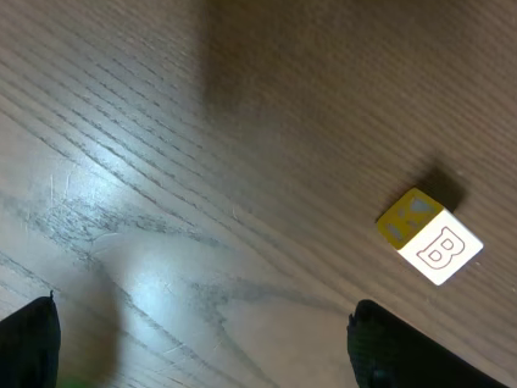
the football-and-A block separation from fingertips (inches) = 5
